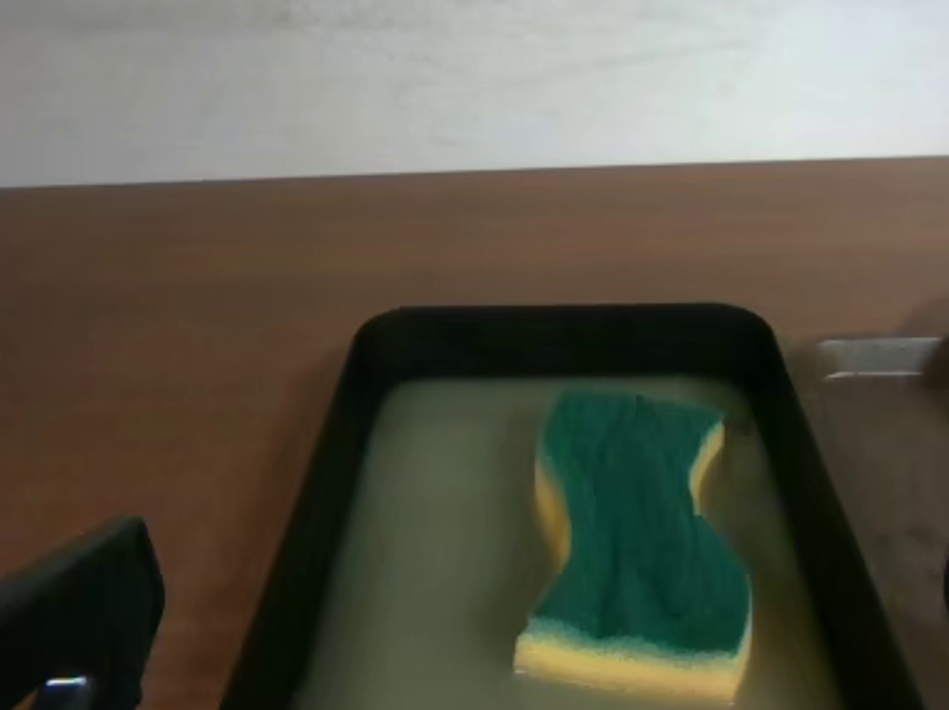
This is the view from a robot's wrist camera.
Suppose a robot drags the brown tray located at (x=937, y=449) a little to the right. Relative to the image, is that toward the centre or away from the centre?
Away from the centre
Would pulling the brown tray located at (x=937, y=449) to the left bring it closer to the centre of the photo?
Yes
